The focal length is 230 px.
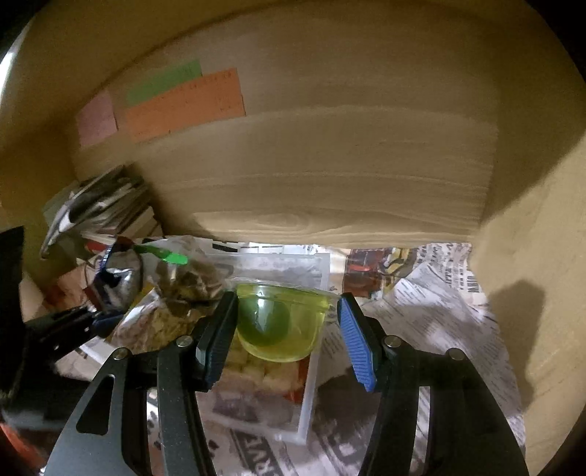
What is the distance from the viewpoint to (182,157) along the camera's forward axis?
28.1 cm

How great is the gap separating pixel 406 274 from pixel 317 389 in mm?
187

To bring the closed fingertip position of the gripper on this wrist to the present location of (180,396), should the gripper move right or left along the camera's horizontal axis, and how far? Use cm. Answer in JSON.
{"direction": "left", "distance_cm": 3.1}

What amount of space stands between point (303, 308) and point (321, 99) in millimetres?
211

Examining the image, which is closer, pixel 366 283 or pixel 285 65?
pixel 285 65

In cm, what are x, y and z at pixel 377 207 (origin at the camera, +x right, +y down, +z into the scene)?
(11.4, -4.4, 26.9)

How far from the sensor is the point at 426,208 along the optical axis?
9.84 inches

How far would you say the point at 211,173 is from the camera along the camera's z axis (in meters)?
0.291

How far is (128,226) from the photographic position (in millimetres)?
282

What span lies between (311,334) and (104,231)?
32.8 cm

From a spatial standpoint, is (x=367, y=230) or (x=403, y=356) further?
(x=367, y=230)

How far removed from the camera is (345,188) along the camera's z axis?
26.4cm

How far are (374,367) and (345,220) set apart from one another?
0.797ft

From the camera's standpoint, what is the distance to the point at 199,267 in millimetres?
201

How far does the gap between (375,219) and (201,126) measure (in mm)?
258

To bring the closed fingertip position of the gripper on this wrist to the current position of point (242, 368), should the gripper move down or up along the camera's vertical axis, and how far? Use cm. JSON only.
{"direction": "down", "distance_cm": 4.5}

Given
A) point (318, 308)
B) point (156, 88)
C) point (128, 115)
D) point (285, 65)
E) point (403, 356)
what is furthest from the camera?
point (128, 115)

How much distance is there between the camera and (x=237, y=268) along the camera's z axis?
0.330 metres

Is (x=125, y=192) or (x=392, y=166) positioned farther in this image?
(x=125, y=192)

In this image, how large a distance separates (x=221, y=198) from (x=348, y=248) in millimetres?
196

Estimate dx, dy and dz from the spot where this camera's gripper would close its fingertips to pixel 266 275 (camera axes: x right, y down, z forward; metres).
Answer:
(-0.031, 0.011, 0.183)

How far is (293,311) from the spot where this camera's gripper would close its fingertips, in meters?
0.023

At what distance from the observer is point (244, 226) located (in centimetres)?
33.5

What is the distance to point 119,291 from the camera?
0.482 feet

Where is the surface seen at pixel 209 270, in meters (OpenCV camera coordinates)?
(-0.076, 0.028, 0.211)

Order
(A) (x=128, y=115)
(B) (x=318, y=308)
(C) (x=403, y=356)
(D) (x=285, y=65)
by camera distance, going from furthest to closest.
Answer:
(A) (x=128, y=115)
(D) (x=285, y=65)
(B) (x=318, y=308)
(C) (x=403, y=356)

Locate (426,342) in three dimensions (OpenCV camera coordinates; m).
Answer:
(0.146, 0.106, 0.187)
